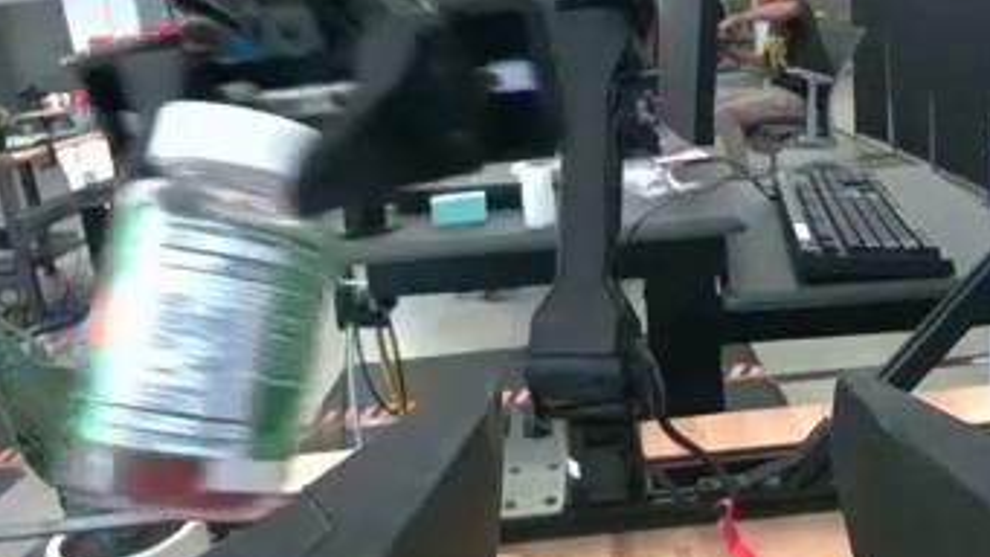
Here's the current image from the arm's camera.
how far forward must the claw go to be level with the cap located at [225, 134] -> 16.4 cm
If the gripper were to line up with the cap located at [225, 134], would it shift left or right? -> Left
